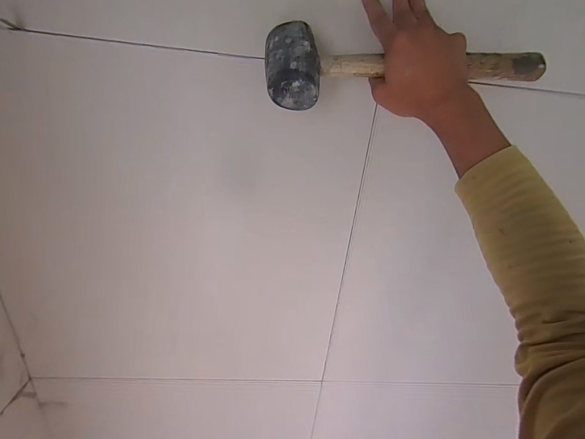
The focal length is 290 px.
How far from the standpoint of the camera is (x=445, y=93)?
0.30 metres

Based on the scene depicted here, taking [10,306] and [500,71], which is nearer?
[500,71]

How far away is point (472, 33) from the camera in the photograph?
440 mm

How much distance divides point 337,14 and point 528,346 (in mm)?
424

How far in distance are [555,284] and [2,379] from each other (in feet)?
2.63

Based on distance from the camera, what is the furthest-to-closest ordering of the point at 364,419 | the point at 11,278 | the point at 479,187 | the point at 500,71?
the point at 364,419 > the point at 11,278 > the point at 500,71 > the point at 479,187

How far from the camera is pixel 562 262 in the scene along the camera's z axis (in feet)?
0.79

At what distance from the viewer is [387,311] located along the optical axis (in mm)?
566

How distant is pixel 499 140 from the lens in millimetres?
292

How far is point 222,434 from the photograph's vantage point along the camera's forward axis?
1003 mm

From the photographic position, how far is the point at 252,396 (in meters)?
1.05

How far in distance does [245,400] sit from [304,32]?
1142mm

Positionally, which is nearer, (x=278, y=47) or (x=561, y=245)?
(x=561, y=245)

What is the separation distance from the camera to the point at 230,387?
103.0cm

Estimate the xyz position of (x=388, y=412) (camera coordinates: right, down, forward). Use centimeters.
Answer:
(21.5, 43.2, 64.8)

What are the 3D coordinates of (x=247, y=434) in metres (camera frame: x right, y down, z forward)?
(-0.160, 0.757, 1.019)

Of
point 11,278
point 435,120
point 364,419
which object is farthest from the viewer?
point 364,419

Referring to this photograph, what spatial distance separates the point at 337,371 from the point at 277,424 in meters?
0.57

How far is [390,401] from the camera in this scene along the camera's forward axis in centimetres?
63.8

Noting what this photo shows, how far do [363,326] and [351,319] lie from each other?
28 mm

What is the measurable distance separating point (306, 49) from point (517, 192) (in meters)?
0.25

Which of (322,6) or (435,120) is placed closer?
(435,120)

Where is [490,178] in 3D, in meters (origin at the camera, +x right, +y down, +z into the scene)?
(0.187, -0.039, 0.274)
